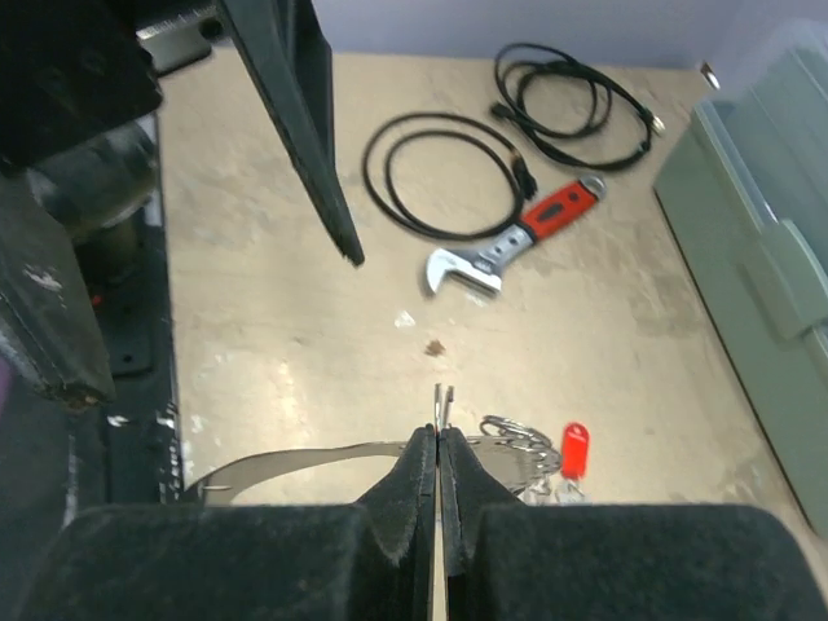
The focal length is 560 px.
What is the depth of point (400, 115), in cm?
59.8
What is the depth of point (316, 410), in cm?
42.4
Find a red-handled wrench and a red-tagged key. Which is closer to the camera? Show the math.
Red-handled wrench: at (479, 264), depth ≈ 51.4 cm
Red-tagged key: at (575, 439), depth ≈ 46.4 cm
Depths: 46.4 < 51.4
Closer to the camera: red-tagged key
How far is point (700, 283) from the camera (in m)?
0.580
